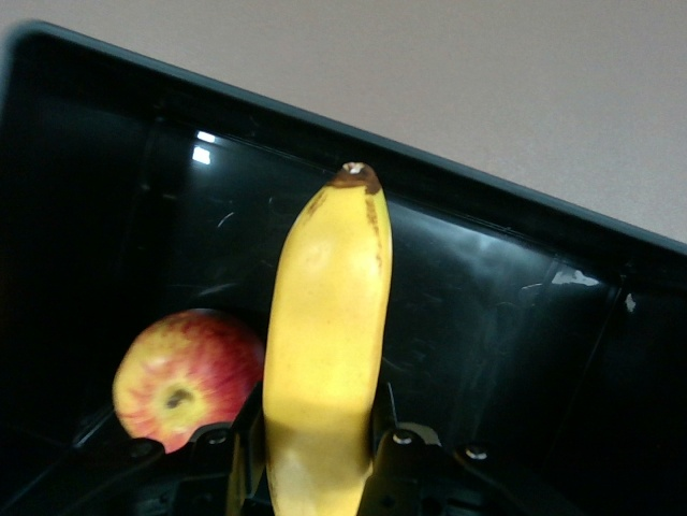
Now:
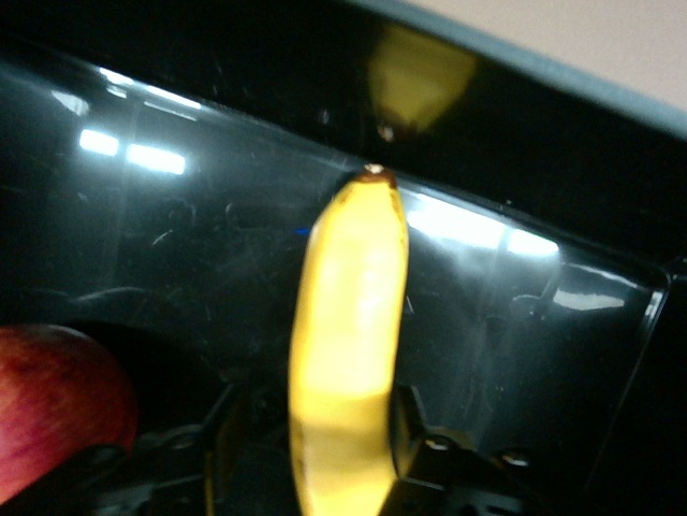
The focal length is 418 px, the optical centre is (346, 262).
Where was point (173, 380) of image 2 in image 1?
hidden
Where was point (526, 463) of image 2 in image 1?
on the gripper
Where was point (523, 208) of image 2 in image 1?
[519, 230]
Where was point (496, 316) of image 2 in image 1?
[500, 304]
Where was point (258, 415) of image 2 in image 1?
hidden
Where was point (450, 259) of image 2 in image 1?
[469, 264]
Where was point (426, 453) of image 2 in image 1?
on the gripper
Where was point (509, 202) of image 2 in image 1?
[510, 227]
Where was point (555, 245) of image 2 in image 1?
[542, 255]
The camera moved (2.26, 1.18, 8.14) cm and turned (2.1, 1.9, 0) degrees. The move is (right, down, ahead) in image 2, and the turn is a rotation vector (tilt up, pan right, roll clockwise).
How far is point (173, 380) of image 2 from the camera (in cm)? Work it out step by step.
Match in image 1: hidden, so can't triangulate
Depth ~ 17.2 cm
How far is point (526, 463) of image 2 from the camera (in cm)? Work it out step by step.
Match in image 1: it moves with the camera, so can't triangulate
Depth ~ 10.3 cm
